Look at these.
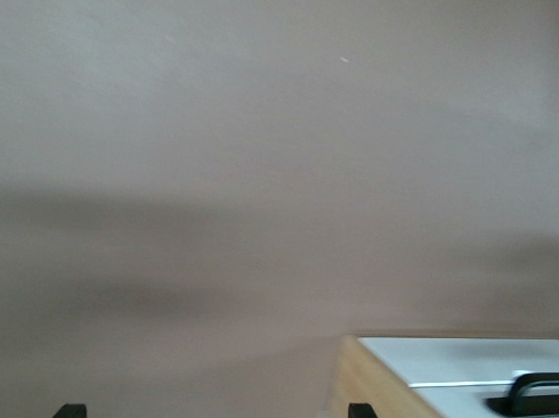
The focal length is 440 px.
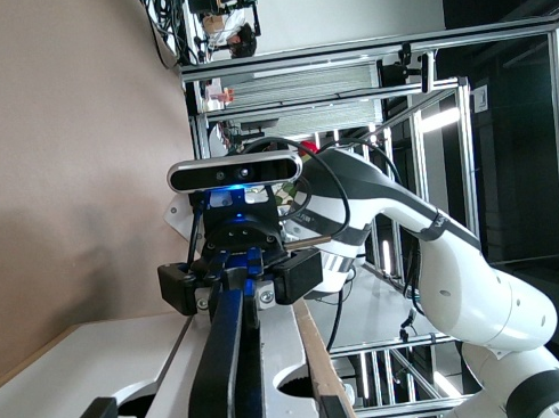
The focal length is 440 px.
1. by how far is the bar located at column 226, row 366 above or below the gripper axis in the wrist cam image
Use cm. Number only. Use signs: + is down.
-2
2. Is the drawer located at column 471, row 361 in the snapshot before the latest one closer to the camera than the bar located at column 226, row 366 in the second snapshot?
No.
